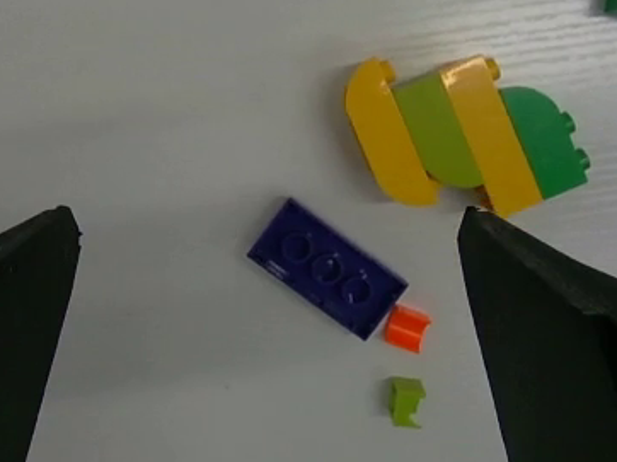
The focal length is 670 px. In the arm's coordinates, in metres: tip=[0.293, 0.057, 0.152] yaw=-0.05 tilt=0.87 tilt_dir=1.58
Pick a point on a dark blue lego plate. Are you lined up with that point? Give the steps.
Dark blue lego plate: pixel (299, 249)
Where the gripper would land if it went straight down: (305, 183)
Gap right in the image ≈ -0.003 m
Gap up in the image ≈ -0.029 m
Image right, in the arm's axes = (cos(yaw), sin(yaw)) = (cos(-0.05), sin(-0.05)) = (0.999, -0.050)
Image up, in the arm's axes = (-sin(yaw), cos(yaw)) = (0.050, 0.999)
Move = gap right × image right + gap up × image up = -0.003 × (0.999, -0.050) + (-0.029) × (0.050, 0.999) = (-0.004, -0.029) m
New position = tip + move = (0.293, 0.057) + (-0.004, -0.029) = (0.289, 0.028) m
Distance to move = √((-0.004)² + (-0.029)²) = 0.029 m
Lined up (within 0.02 m)? 0.029 ≥ 0.02, so no
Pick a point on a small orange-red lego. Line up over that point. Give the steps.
Small orange-red lego: pixel (404, 329)
Where the gripper would land if it went straight down: (305, 183)
Gap right in the image ≈ 0.043 m
Gap up in the image ≈ -0.065 m
Image right, in the arm's axes = (cos(yaw), sin(yaw)) = (cos(-0.05), sin(-0.05)) = (0.999, -0.050)
Image up, in the arm's axes = (-sin(yaw), cos(yaw)) = (0.050, 0.999)
Move = gap right × image right + gap up × image up = 0.043 × (0.999, -0.050) + (-0.065) × (0.050, 0.999) = (0.040, -0.067) m
New position = tip + move = (0.293, 0.057) + (0.040, -0.067) = (0.333, -0.010) m
Distance to move = √(0.040² + (-0.067)²) = 0.078 m
Lined up already (within 0.02 m)? 0.078 ≥ 0.02, so no
